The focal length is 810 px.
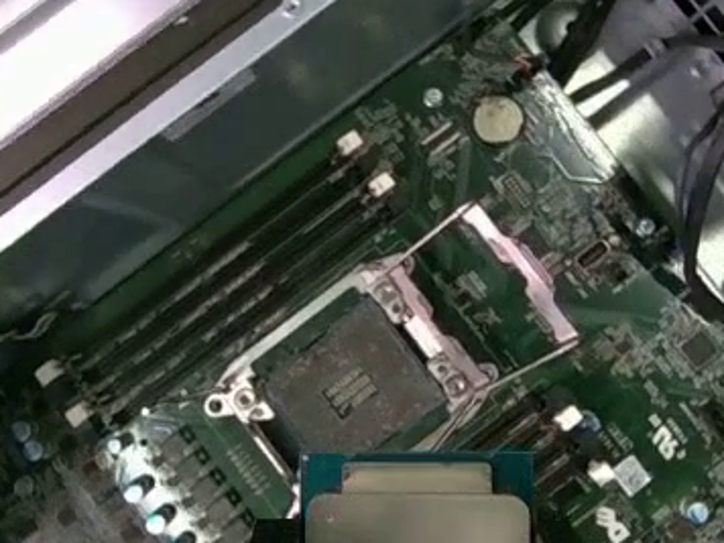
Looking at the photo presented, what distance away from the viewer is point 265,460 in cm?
32.6

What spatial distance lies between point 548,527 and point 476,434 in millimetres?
174

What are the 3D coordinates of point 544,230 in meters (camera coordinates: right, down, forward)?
(0.074, -0.017, 0.327)

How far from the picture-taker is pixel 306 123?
0.314 metres

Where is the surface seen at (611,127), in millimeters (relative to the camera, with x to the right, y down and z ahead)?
(106, -62, 340)

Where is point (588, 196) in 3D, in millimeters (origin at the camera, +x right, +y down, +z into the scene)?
(92, -31, 326)

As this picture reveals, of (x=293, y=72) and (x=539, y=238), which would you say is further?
(x=539, y=238)

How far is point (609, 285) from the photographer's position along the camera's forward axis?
1.067 ft

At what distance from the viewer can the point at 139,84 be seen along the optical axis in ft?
0.587

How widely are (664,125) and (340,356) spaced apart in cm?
16.8

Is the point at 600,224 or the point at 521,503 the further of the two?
the point at 600,224

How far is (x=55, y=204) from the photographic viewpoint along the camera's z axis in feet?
0.595

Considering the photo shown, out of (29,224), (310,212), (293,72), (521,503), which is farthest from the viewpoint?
(310,212)

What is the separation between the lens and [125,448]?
32.4 cm

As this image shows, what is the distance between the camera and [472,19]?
322 millimetres

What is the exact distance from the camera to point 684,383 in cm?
32.4

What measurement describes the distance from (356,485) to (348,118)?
202 mm

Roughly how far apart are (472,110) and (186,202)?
0.121m

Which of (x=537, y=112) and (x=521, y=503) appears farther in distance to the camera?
(x=537, y=112)

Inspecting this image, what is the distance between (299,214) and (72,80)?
12.1 centimetres

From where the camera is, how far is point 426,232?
0.327m

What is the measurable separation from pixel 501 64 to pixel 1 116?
217 millimetres

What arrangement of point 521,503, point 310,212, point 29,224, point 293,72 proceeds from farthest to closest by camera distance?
point 310,212, point 293,72, point 29,224, point 521,503
